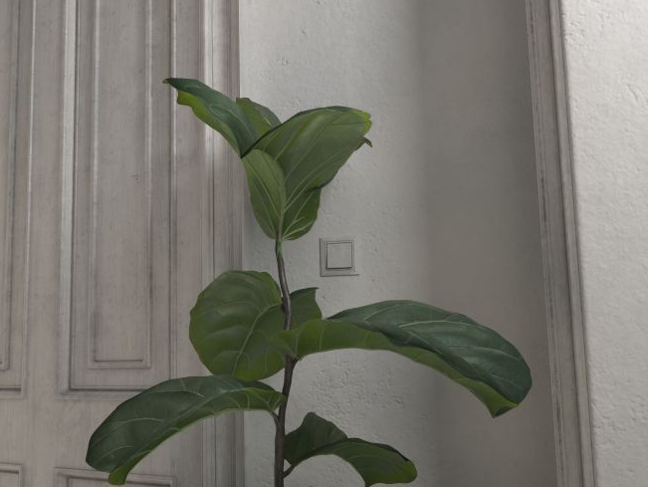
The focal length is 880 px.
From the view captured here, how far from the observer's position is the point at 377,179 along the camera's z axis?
5.95ft

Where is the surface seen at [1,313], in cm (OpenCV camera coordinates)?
(-83, 18, 225)

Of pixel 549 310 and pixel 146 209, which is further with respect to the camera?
pixel 146 209

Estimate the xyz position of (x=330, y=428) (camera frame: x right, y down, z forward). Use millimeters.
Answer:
(12, 322, 1553)

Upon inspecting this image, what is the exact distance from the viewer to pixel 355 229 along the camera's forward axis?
1.81 m

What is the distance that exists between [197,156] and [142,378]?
51 centimetres

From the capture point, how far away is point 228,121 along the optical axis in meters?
1.09

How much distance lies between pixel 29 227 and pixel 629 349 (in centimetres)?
148

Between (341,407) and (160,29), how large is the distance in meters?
0.96

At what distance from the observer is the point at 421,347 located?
3.93 ft

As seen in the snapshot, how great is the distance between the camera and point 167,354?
6.32ft

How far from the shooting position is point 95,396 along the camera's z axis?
2.00m

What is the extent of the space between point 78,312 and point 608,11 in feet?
4.44

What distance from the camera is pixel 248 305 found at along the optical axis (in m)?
1.60

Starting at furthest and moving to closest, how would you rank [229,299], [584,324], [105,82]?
1. [105,82]
2. [229,299]
3. [584,324]

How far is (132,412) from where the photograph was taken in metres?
1.33

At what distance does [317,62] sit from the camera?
73.5 inches

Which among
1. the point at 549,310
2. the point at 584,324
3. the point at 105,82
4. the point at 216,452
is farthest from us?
the point at 105,82

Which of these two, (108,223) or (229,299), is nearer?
(229,299)

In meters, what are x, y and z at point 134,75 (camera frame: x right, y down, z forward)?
(-0.45, -0.40, 2.06)

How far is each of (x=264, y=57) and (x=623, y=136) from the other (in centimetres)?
81

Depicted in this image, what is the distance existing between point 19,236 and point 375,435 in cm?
108
